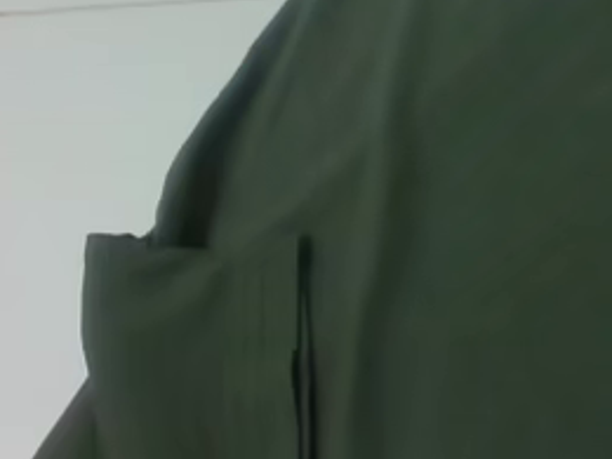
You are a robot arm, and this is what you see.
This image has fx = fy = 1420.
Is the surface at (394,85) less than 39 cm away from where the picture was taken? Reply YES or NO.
NO
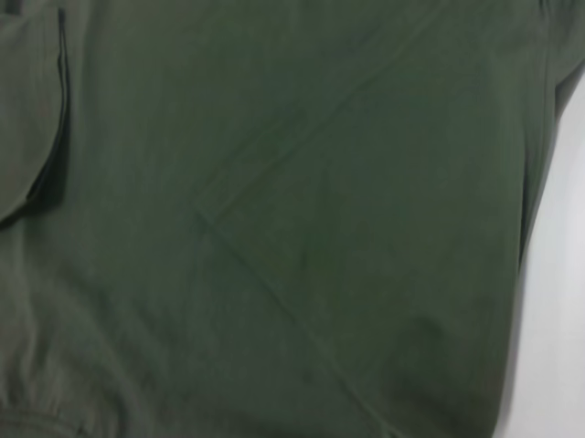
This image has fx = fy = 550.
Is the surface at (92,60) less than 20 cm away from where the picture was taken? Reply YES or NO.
NO
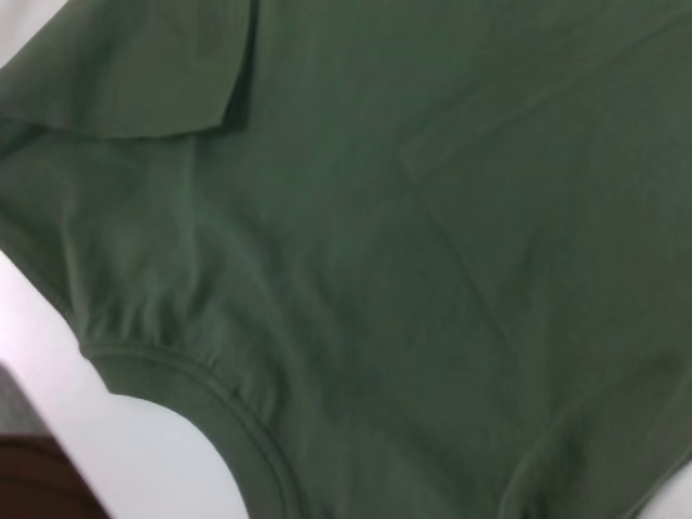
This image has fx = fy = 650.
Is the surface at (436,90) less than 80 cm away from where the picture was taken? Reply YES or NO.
YES
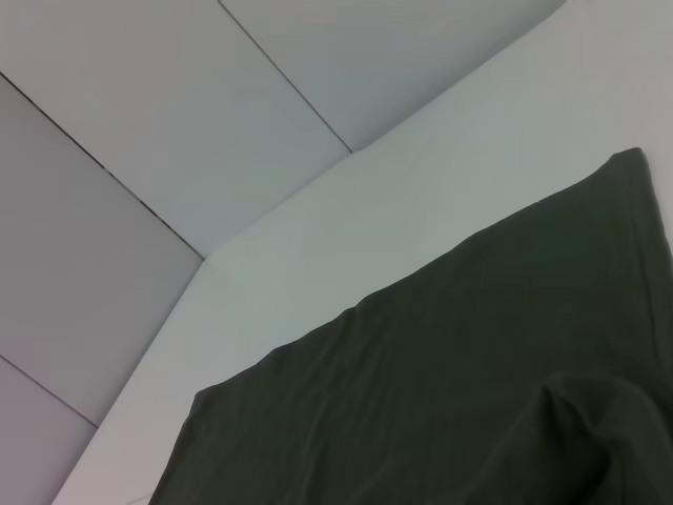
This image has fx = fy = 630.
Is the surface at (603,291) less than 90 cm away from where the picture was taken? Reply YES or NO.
YES
